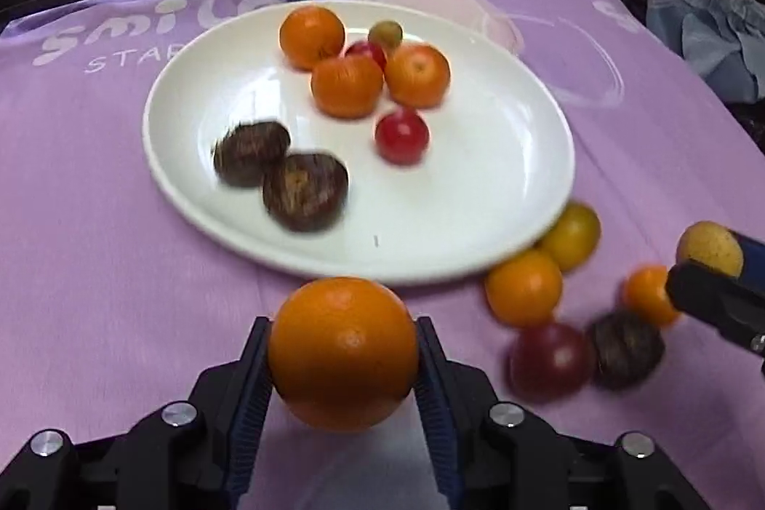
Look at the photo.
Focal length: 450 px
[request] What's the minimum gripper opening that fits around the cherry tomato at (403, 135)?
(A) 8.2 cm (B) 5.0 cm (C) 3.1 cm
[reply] (C)
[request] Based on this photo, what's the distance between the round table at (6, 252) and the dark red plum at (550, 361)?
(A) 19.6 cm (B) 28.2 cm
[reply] (B)
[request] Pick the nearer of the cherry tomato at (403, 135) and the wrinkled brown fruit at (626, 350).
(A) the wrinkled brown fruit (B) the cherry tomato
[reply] (A)
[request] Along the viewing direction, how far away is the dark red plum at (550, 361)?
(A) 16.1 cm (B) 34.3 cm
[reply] (A)
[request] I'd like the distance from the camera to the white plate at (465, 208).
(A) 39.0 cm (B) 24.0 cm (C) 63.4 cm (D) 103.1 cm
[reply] (B)
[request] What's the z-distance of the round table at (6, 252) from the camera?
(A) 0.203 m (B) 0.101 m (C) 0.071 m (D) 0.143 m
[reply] (A)
